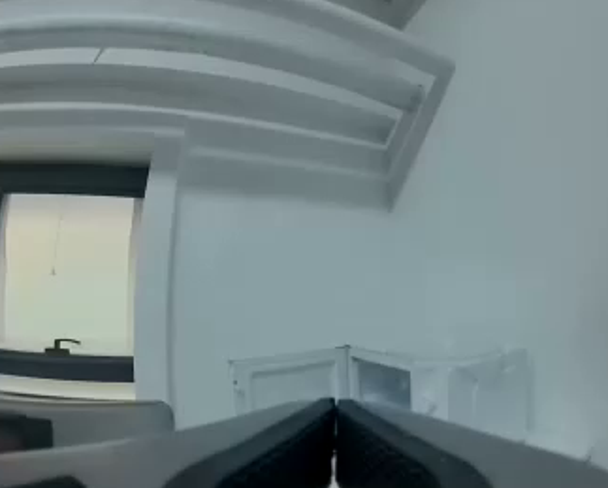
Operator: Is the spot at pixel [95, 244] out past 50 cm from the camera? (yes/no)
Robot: yes
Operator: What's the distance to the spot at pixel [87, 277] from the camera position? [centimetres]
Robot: 109.5 cm
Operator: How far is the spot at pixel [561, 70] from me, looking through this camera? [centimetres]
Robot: 50.7 cm
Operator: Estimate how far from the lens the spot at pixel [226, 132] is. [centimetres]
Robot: 115.0 cm
